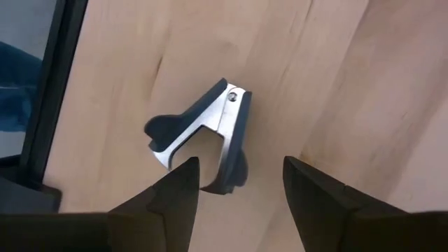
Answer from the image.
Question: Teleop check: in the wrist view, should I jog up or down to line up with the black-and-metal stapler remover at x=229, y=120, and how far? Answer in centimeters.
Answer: 2.1 up

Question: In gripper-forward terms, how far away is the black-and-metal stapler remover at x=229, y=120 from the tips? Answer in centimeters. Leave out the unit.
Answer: 0.6

